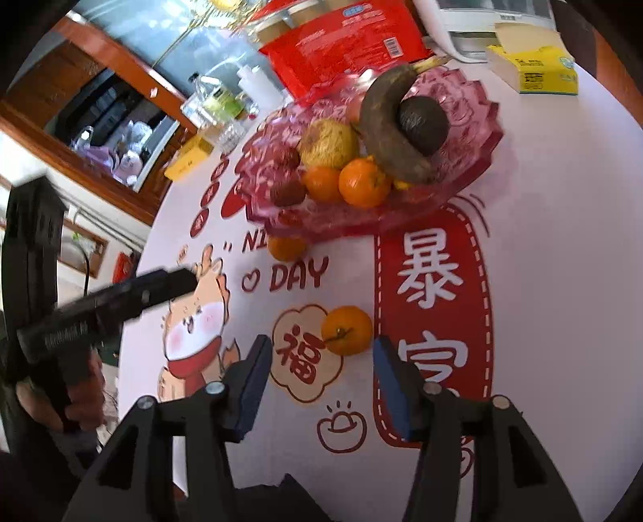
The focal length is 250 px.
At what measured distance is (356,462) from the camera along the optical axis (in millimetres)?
158

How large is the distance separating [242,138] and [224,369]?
0.47 m

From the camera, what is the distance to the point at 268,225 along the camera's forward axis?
0.19 metres

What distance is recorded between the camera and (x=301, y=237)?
176 millimetres

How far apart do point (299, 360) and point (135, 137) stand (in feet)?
6.06

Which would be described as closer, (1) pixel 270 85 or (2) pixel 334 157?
(2) pixel 334 157

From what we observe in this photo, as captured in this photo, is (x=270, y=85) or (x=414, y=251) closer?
(x=414, y=251)

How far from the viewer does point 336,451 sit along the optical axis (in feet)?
0.56

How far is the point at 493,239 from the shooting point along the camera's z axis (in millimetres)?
168

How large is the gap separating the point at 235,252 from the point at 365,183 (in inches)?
8.11

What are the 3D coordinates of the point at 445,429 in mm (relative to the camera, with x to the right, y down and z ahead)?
(37, 46, 57)

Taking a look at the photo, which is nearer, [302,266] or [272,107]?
[302,266]

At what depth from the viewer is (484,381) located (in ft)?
0.45

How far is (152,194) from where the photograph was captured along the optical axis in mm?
1168

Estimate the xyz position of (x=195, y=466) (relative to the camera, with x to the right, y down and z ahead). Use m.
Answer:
(-0.033, 0.050, 0.043)

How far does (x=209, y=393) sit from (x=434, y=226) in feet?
0.68

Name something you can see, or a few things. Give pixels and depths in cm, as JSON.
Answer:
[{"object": "banana", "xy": [386, 137], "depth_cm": 16.6}, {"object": "dish", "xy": [478, 153], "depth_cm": 12.8}, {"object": "dark avocado", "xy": [422, 125], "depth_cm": 16.9}]

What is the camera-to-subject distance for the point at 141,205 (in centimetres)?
106.0
